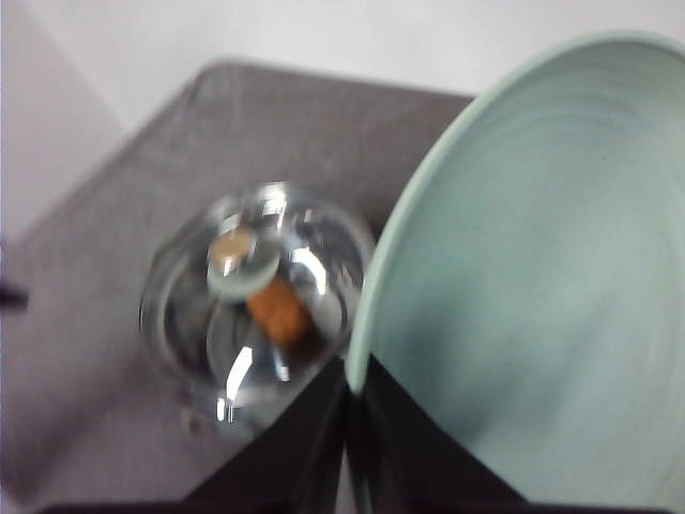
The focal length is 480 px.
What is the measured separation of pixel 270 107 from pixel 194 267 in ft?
1.460

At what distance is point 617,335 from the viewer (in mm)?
181

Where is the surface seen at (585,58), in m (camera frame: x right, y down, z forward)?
(0.066, -0.055, 0.137)

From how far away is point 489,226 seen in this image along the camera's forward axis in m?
0.151

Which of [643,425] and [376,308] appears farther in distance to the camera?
[643,425]

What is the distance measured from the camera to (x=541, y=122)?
0.477ft

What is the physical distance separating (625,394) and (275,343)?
1.171 ft

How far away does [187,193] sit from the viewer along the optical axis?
0.780 metres

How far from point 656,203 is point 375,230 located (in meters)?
0.472

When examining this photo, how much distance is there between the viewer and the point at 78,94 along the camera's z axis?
4.635 ft

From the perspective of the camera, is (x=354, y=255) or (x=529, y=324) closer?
(x=529, y=324)

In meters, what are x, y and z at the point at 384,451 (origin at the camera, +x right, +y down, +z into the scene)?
(0.005, 0.031, 0.077)

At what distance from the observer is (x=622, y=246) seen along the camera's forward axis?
0.177 metres

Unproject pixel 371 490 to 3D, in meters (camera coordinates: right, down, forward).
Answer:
(0.004, 0.044, 0.091)

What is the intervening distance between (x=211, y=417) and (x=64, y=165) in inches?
52.17

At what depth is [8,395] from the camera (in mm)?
631

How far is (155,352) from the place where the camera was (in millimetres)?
453

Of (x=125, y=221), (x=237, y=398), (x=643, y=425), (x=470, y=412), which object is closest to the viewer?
(x=470, y=412)

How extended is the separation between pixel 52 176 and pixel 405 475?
1.657m

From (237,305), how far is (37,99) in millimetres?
1152

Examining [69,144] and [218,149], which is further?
[69,144]

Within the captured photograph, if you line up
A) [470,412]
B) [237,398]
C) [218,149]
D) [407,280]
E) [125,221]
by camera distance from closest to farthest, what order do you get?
[407,280] < [470,412] < [237,398] < [125,221] < [218,149]

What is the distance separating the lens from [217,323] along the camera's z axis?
54.9 cm
